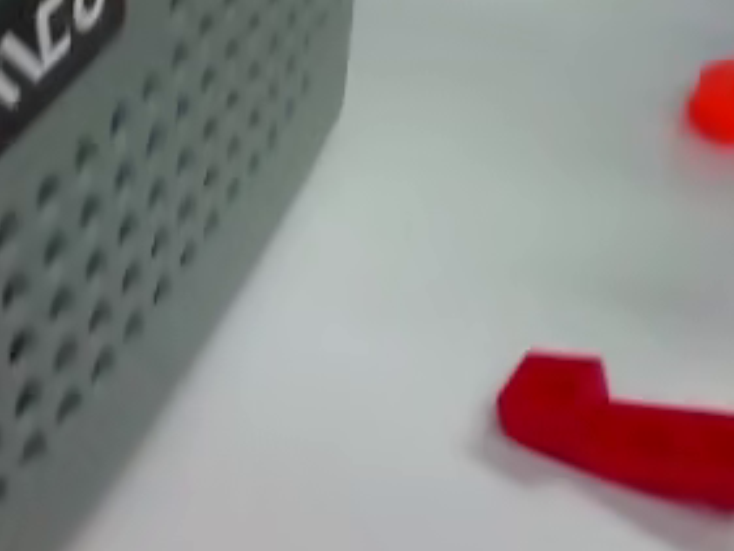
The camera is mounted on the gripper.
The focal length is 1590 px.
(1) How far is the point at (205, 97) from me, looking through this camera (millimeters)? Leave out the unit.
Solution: 263
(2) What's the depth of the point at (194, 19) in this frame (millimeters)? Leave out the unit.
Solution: 251
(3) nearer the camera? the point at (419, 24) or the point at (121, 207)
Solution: point at (121, 207)
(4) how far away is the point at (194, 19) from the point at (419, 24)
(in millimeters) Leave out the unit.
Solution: 178
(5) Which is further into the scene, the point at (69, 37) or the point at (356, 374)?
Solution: point at (356, 374)
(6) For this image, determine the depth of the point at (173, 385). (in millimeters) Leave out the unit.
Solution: 295
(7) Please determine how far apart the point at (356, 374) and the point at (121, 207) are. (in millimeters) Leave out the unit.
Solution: 85
